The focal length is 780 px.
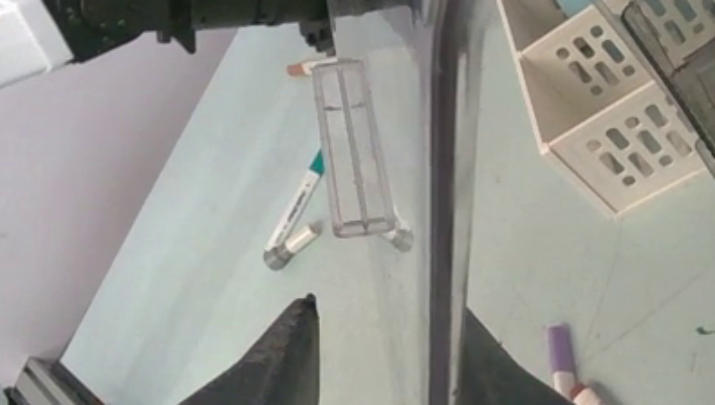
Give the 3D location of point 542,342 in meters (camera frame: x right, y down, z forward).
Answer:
(0.117, 0.088, 0.484)

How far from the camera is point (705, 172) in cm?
45.9

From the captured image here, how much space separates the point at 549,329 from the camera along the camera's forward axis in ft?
1.587

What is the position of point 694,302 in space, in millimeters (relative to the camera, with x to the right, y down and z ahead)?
(188, 56, 426)

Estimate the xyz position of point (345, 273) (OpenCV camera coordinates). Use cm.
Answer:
(-0.9, 6.0, 65.1)

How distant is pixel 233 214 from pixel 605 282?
0.451 m

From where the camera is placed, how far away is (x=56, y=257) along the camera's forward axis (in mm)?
1015

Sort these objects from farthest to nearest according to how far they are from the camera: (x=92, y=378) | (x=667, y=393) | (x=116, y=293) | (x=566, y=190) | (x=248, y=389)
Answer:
1. (x=116, y=293)
2. (x=92, y=378)
3. (x=566, y=190)
4. (x=667, y=393)
5. (x=248, y=389)

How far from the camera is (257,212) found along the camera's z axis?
79.4 cm

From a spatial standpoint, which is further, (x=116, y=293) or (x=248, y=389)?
(x=116, y=293)

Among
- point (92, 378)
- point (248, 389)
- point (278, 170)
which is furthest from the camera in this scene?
point (92, 378)

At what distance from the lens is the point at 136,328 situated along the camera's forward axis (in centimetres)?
85.8

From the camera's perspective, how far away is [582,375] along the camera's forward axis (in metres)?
0.454

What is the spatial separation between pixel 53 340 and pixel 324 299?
1.747 ft

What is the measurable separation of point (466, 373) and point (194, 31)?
477 millimetres

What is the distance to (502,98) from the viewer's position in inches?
24.27

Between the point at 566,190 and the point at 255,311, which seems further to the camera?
the point at 255,311

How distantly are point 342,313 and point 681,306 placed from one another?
0.281 m

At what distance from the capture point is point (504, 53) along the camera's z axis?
0.637 m

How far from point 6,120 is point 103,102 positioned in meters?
0.121

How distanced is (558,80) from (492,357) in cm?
41.7

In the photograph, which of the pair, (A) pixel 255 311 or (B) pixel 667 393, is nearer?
(B) pixel 667 393

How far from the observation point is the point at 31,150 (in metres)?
0.978
